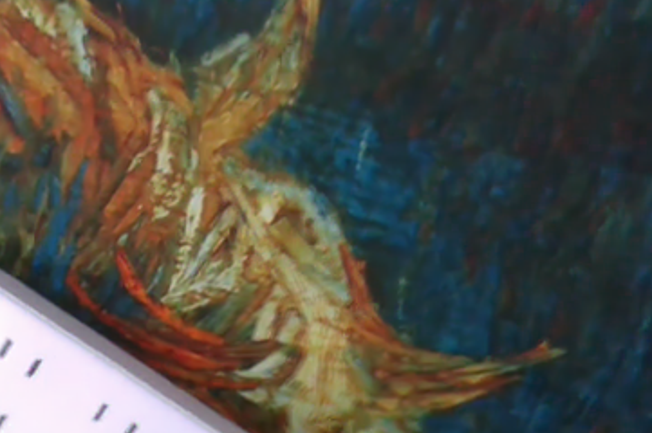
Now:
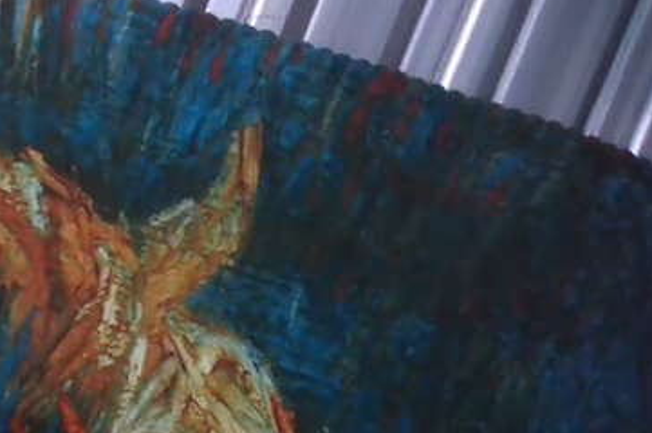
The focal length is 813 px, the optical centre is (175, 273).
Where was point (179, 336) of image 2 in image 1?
[237, 184]
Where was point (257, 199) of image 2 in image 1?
[318, 30]
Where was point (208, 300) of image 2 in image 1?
[267, 144]
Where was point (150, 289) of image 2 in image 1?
[205, 134]
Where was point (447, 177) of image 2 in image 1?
out of view
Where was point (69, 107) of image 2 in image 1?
out of view
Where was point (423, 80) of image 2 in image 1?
out of view
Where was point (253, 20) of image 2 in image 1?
out of view
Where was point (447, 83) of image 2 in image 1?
out of view
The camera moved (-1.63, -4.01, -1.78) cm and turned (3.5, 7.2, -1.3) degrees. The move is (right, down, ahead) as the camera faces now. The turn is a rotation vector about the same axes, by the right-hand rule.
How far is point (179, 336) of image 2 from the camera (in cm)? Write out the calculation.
Match in image 1: (237, 184)
Lens distortion: small
Corrected for the turn = (237, 184) rotated by (-3.5, -7.2, 1.3) degrees = (136, 234)
Disparity in y = 234 − 336 = -102 px
Pixels from centre = 234 − 273 = -39 px
Depth = (focal length × move down − pixels from centre × move ahead) / disparity = (813 × (-4.01) − (-39) × (-1.78)) / (-102) = (-3260.13 − 69.42) / (-102) = -3329.55 / (-102) = 32.6 cm
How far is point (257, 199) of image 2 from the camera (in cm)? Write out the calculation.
Match in image 1: (318, 30)
Lens distortion: small
Corrected for the turn = (318, 30) rotated by (-3.5, -7.2, 1.3) degrees = (218, 88)
Disparity in y = 88 − 199 = -111 px
Pixels from centre = 88 − 273 = -185 px
Depth = (focal length × move down − pixels from centre × move ahead) / disparity = (813 × (-4.01) − (-185) × (-1.78)) / (-111) = (-3260.13 − 329.3) / (-111) = -3589.43 / (-111) = 32.3 cm
